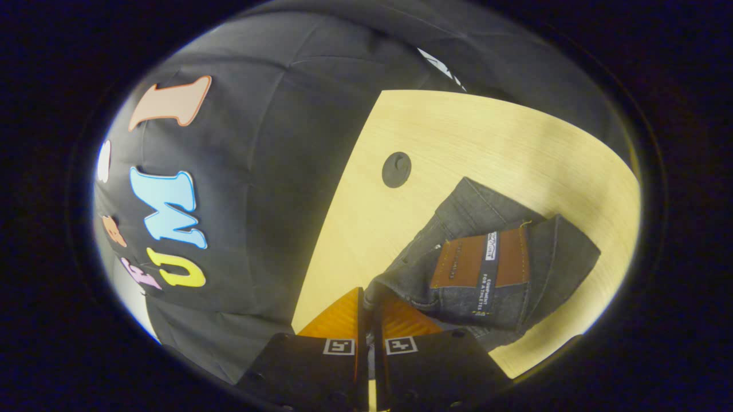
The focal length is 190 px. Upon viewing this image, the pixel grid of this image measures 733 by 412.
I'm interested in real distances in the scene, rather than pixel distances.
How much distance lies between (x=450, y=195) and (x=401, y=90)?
0.25 metres

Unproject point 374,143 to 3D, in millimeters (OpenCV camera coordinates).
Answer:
(13, -143, 319)

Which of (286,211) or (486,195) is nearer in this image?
(486,195)

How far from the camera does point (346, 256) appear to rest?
1.183 ft

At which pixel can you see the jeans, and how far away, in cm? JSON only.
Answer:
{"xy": [476, 200], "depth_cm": 16.6}

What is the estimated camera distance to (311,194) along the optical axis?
0.51 meters

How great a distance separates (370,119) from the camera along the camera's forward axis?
1.119 ft

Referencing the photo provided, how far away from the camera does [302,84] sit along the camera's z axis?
1.066 feet

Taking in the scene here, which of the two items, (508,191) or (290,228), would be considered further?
(290,228)

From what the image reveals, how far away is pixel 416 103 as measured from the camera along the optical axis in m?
0.24

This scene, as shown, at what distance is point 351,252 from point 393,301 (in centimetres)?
24.7

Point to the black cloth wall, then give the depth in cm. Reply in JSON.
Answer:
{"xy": [257, 171], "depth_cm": 39.6}

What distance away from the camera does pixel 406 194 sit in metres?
0.25

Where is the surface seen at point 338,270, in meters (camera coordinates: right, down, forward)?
(-0.065, 0.152, 0.385)

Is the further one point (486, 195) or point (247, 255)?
point (247, 255)

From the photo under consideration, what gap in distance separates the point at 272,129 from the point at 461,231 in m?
0.46

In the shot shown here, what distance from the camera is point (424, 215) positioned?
21.8 centimetres

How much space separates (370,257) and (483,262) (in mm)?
205

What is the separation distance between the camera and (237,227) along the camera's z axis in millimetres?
452
